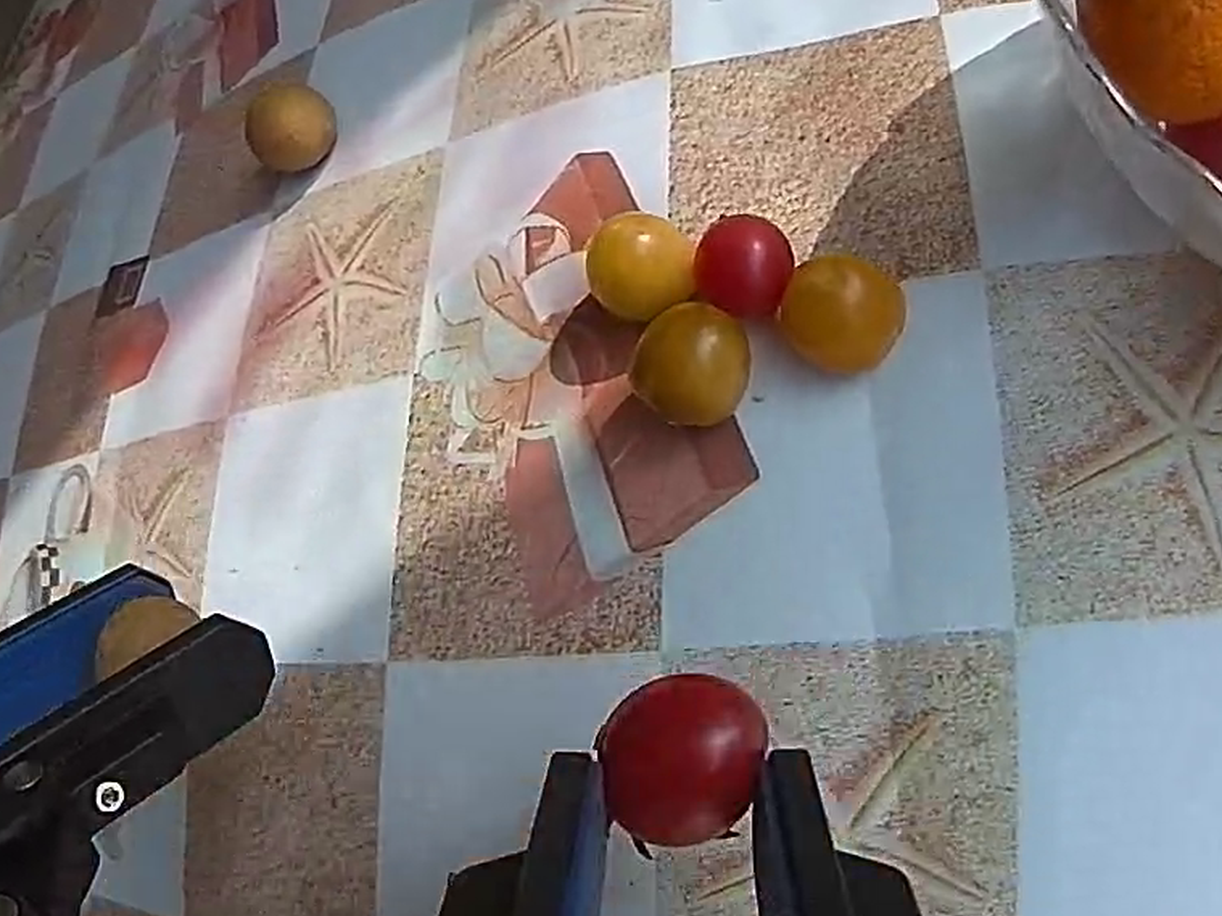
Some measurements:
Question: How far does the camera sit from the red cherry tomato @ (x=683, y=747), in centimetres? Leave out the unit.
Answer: 11.2

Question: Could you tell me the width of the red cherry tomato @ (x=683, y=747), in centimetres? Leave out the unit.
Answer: 2.0

